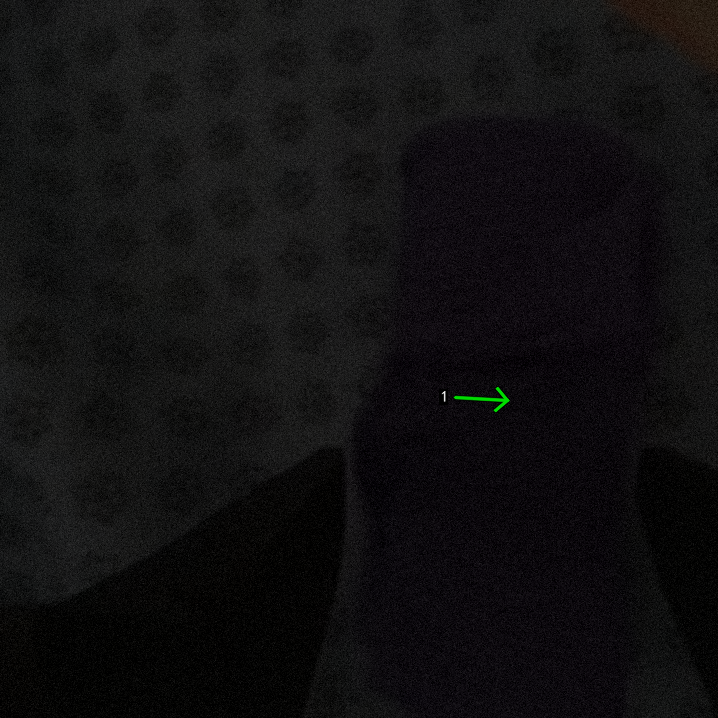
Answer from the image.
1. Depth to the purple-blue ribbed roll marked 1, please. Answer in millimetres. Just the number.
108
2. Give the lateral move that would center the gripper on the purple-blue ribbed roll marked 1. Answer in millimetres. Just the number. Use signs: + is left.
-3
